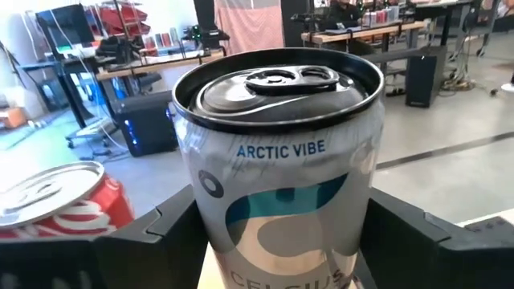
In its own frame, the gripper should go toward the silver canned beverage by 1 cm to the left and 3 cm up.
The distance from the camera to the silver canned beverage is 6 cm.
